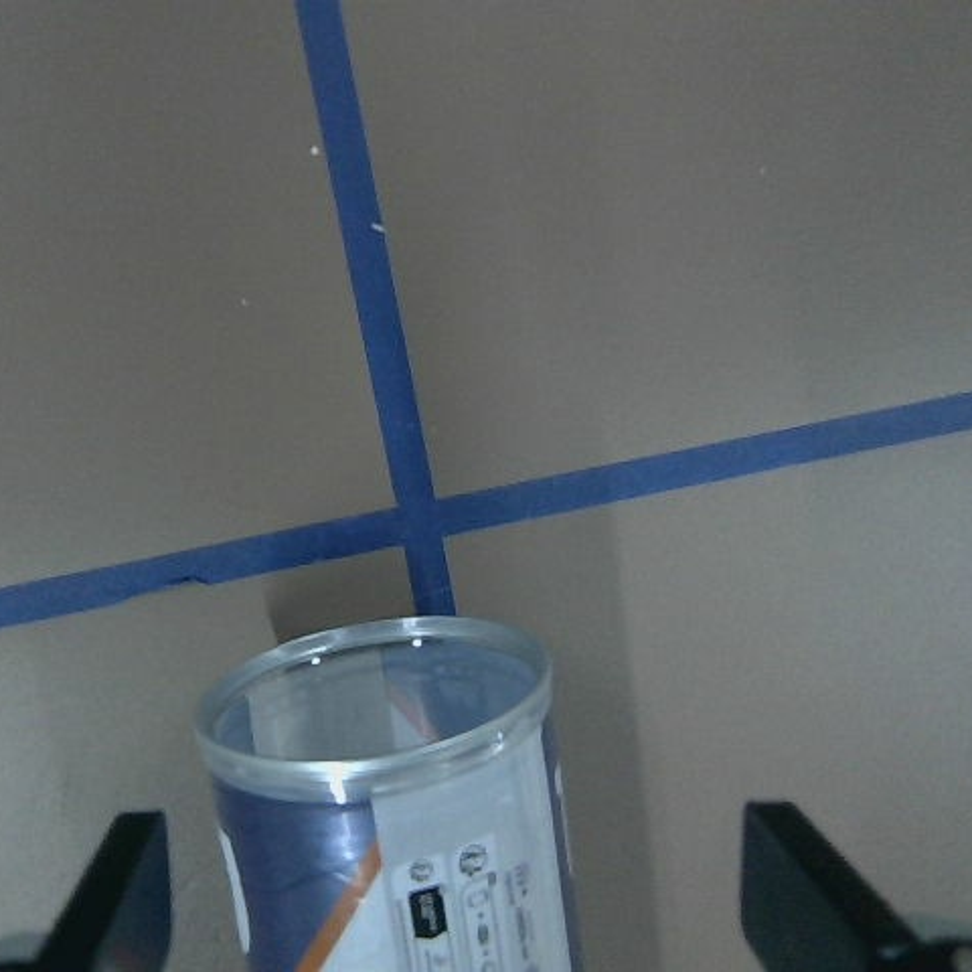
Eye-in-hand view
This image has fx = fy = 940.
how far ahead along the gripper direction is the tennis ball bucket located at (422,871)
Roughly 0.3 in.
